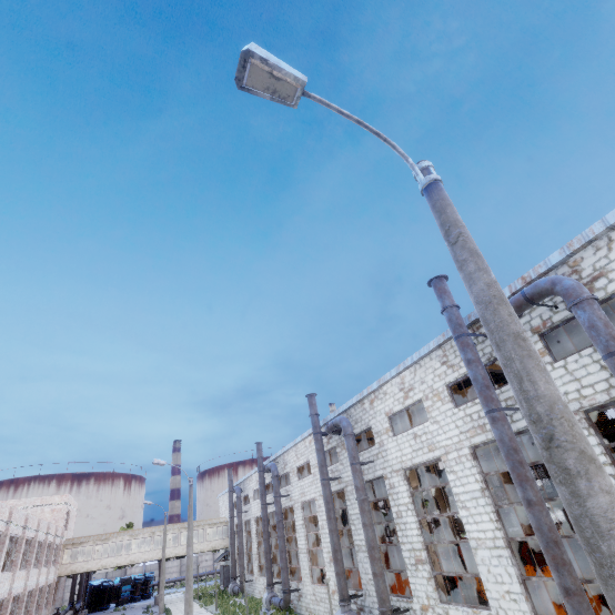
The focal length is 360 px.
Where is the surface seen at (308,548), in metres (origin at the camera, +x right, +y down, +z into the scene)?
(0.00, 17.70, 26.04)

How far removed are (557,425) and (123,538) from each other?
54.1m

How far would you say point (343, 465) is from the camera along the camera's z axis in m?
22.2

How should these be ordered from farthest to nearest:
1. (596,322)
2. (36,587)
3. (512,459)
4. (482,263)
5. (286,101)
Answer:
(36,587)
(512,459)
(596,322)
(286,101)
(482,263)

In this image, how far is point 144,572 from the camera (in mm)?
59406

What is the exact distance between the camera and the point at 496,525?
12.7 m

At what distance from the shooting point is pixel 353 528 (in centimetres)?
2068

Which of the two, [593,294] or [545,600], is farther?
[545,600]

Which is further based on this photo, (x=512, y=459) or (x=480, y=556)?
(x=480, y=556)

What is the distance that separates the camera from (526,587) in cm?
1175

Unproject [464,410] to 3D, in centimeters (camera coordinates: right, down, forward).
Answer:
(622, 409, 1432)

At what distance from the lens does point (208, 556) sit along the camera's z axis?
63973 mm

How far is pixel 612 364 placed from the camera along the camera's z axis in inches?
352

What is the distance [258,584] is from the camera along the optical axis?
34.9m

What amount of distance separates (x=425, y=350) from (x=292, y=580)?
24.1m

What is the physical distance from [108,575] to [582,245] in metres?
77.1

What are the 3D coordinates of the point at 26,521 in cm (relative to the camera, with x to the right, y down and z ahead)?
(-2074, 1573, 2553)

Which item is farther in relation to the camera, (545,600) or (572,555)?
(572,555)

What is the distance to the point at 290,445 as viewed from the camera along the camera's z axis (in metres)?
29.6

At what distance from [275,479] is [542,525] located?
2338 cm

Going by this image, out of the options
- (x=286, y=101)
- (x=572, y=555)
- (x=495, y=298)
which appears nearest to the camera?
(x=495, y=298)

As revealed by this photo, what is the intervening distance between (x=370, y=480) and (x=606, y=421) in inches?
680

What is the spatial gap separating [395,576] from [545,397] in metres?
24.1
